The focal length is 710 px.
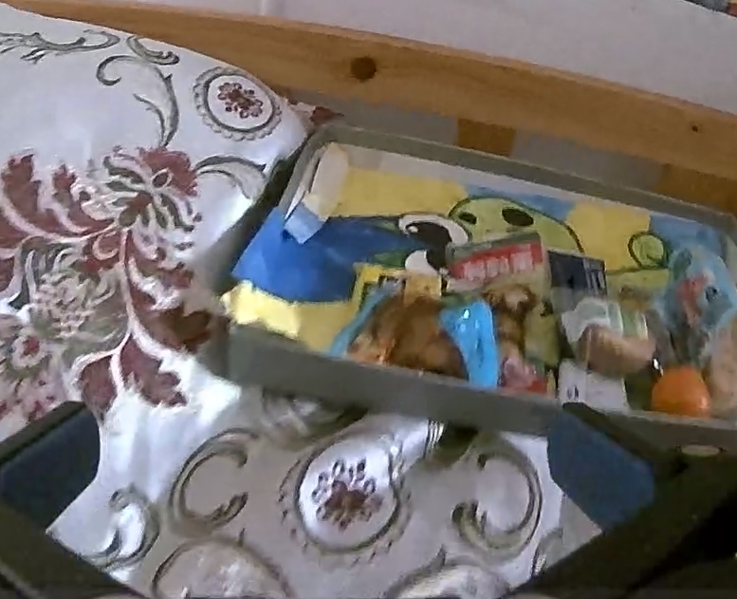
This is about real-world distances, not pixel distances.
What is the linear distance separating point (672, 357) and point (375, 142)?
0.288m

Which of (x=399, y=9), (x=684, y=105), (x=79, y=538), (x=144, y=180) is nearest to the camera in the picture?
(x=79, y=538)

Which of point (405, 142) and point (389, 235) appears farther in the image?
point (405, 142)

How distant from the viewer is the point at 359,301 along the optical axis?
417 mm

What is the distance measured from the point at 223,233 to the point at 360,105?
0.207 metres

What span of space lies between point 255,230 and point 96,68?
151 mm

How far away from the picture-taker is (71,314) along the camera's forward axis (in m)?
0.345

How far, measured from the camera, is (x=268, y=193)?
45.6cm

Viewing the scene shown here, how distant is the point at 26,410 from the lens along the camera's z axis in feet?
1.015

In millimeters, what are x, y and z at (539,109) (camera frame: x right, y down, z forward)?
(143, -154, 555)

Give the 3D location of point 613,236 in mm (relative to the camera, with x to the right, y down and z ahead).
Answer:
(194, -47, 532)

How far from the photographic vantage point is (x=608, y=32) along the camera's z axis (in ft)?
1.917

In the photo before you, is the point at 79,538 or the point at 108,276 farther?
the point at 108,276

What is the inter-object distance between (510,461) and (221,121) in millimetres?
284

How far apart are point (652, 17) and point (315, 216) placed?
37.4cm

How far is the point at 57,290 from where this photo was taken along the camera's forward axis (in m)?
0.348

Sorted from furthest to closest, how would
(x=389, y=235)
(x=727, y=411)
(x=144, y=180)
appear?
(x=389, y=235)
(x=144, y=180)
(x=727, y=411)

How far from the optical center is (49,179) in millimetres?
372

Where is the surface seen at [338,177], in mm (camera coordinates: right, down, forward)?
(-23, -92, 529)

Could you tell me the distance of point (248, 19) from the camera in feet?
1.755

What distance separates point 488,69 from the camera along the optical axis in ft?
1.781

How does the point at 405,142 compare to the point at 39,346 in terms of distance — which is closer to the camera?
the point at 39,346

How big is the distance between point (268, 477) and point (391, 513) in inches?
2.59
